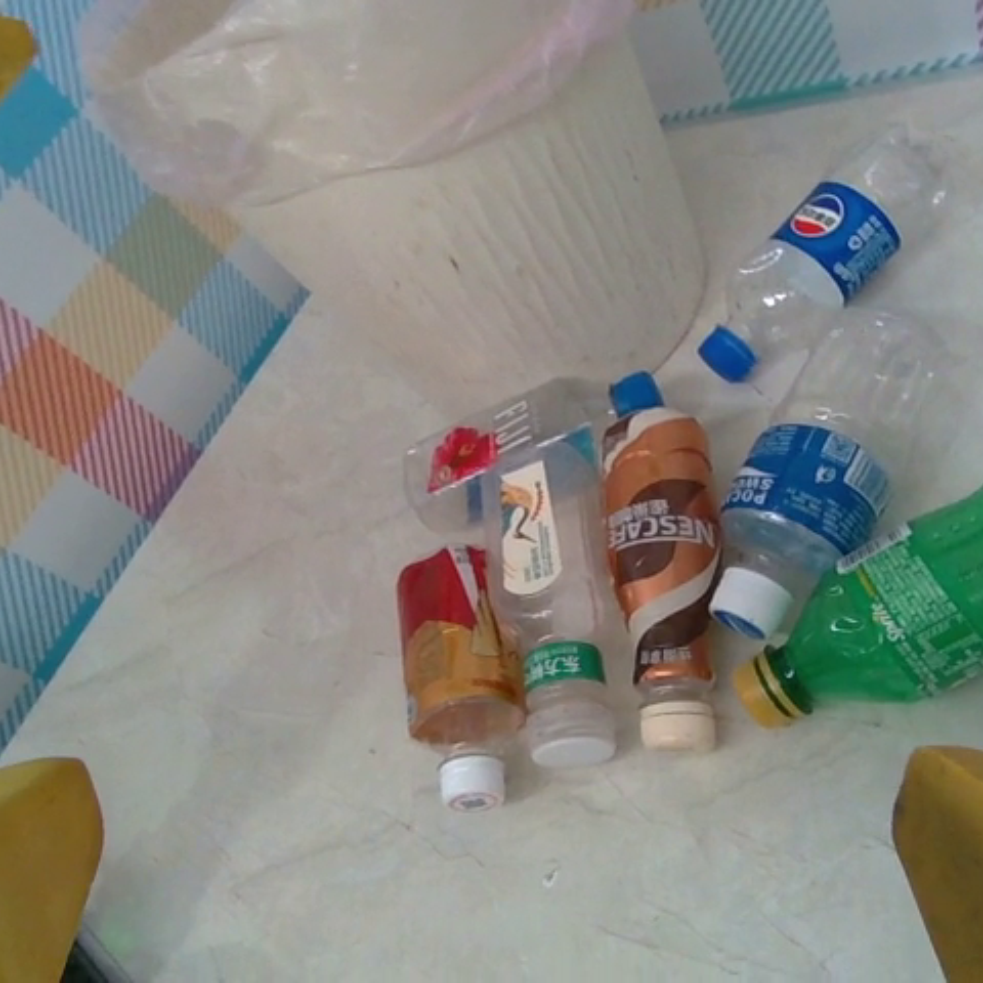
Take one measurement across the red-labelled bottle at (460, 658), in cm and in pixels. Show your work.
Physical size ≈ 13.2 cm
Edges: (450, 547), (475, 808)
Apparent size = √((475 - 450)² + (808 - 547)²) = 262 px
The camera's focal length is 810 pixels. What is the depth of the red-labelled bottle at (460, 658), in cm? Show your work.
Depth = focal length · physical size / apparent size = 810 · 13.2 / 262 = 40.8 cm
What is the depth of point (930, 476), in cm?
37.8
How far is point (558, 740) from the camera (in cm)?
35.7
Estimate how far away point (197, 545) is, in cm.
68.1
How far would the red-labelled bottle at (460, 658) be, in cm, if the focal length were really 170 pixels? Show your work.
Depth = focal length · physical size / apparent size = 170 · 13.2 / 262 = 8.6 cm
